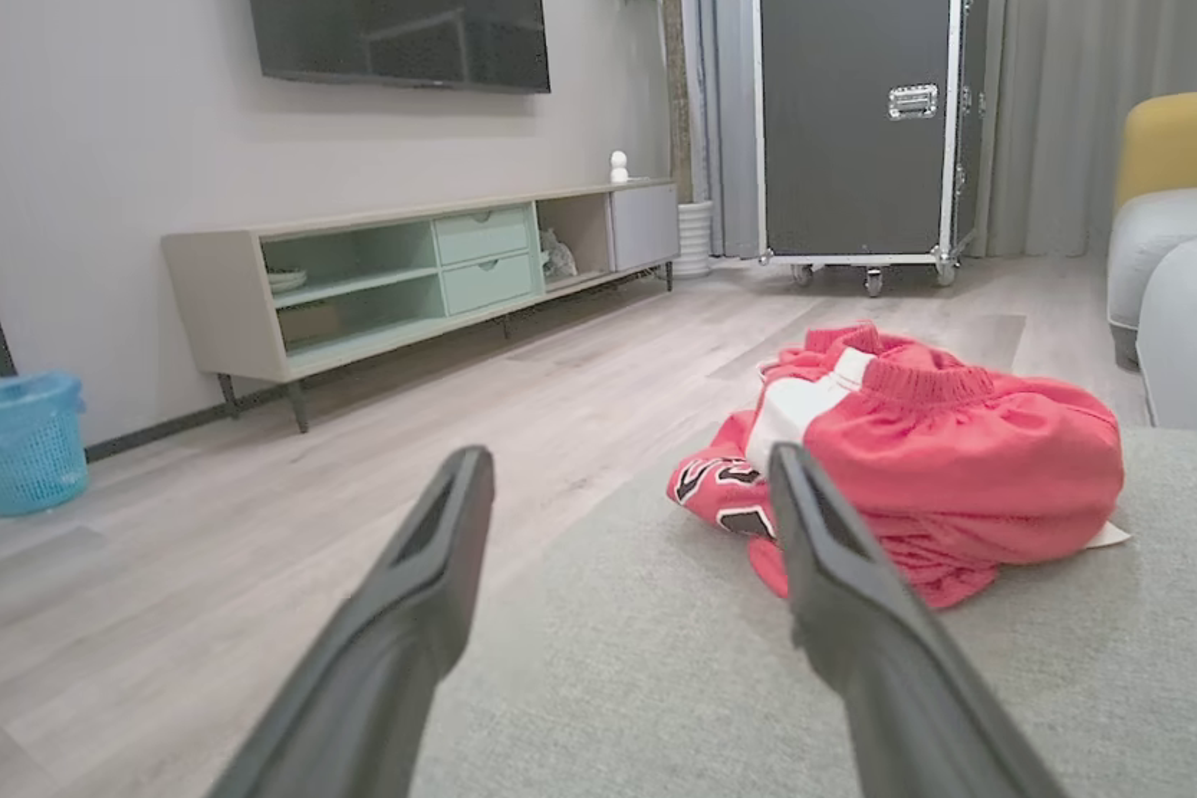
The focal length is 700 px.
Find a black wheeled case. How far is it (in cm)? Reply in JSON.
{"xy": [864, 86], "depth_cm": 254.0}
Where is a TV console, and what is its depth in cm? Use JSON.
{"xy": [426, 272], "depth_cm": 206.0}
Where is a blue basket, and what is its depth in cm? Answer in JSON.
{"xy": [12, 439], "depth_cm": 137.0}
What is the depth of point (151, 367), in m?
1.798
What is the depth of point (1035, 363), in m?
1.826
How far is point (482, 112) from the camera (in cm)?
263.9
